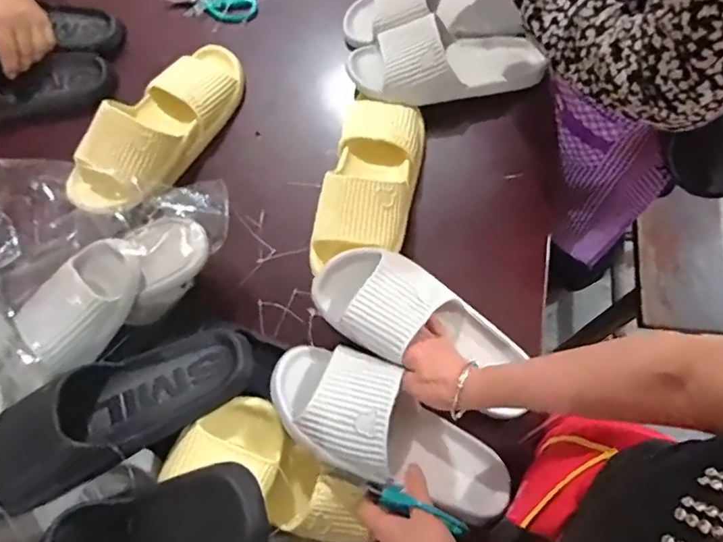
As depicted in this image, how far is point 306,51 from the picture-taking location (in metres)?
0.783

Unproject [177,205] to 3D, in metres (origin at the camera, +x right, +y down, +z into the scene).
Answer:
(-0.207, -0.074, 0.607)

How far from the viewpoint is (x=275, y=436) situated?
54.4cm

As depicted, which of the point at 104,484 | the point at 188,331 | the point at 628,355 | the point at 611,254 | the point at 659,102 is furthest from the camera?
the point at 611,254

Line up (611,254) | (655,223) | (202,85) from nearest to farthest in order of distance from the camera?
(202,85) → (655,223) → (611,254)

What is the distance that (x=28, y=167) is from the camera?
56.4 cm

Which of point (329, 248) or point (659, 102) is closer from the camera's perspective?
point (659, 102)

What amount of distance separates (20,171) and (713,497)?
633mm

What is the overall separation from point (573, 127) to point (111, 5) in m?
0.724

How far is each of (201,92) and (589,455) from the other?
0.617 m

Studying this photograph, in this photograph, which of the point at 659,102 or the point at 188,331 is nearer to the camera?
the point at 659,102

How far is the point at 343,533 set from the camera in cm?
52.1

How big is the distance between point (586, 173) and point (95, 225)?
0.602 m

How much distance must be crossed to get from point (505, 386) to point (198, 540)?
294 mm

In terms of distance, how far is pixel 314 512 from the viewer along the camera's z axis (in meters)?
0.509

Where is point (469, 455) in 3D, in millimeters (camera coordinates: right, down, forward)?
(113, 193, 547)

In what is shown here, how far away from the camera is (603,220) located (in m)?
0.784

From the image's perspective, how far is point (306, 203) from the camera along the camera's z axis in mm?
714

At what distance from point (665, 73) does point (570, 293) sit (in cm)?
92.3

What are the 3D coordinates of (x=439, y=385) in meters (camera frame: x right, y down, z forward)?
(0.074, 0.108, 0.497)

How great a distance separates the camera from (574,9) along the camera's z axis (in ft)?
1.631

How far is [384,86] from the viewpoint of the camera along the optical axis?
2.190ft

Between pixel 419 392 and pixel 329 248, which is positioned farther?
pixel 329 248
